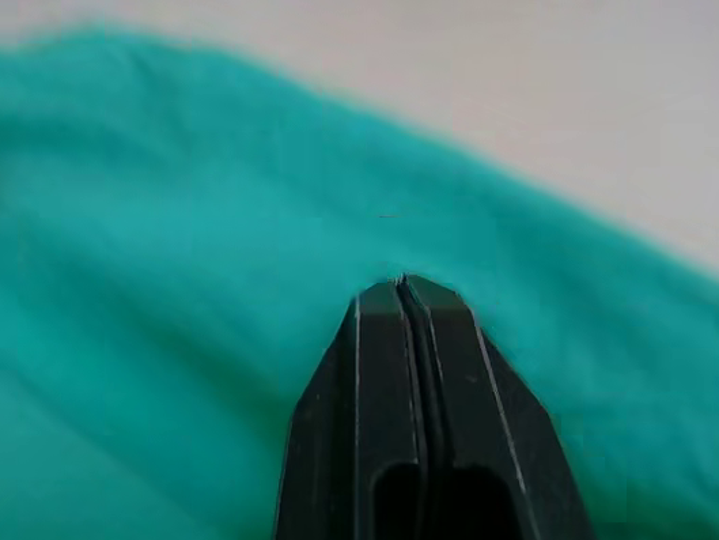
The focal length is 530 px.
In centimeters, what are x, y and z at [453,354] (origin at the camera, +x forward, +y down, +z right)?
(6.7, 1.1, 1.2)

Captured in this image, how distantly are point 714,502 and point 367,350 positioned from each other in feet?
0.178

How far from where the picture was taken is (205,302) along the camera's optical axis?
0.329 ft

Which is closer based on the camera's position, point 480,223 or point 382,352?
point 382,352

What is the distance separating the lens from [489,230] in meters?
0.113

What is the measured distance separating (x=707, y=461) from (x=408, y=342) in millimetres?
49

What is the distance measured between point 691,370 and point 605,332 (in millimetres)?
14

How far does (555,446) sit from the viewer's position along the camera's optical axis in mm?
60

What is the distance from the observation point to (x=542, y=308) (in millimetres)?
99

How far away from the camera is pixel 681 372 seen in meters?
0.086

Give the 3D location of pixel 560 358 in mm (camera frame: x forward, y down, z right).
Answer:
(89, 15, 34)

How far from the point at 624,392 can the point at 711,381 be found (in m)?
0.014

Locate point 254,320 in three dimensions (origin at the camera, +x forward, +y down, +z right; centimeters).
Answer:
(9.8, 0.9, -1.9)

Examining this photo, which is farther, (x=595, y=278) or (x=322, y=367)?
(x=595, y=278)

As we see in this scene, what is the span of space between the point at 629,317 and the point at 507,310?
22 millimetres

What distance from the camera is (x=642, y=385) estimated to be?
8.5 cm

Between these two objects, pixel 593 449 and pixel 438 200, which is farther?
pixel 438 200

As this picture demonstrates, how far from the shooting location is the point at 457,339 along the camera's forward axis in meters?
0.069

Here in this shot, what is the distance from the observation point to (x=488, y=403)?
6.1cm

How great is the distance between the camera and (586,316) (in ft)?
0.315
